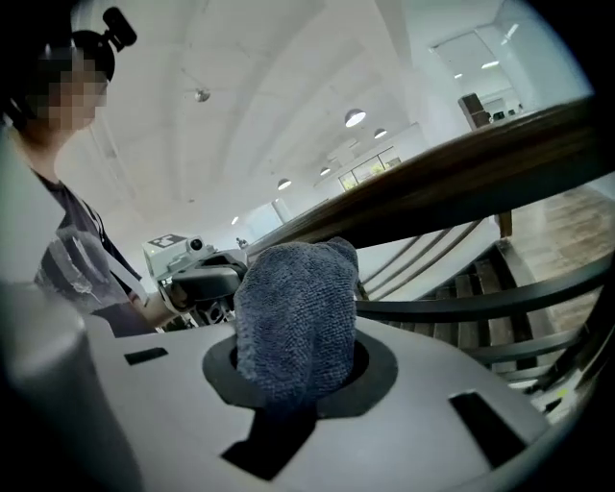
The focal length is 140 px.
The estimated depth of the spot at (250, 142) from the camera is 327.7 cm.
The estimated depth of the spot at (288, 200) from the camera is 703.3 cm.
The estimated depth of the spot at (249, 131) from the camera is 289.1 cm.
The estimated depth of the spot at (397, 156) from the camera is 536.3 cm.
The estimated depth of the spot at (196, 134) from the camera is 212.7 cm.
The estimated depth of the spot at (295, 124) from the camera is 334.8 cm.
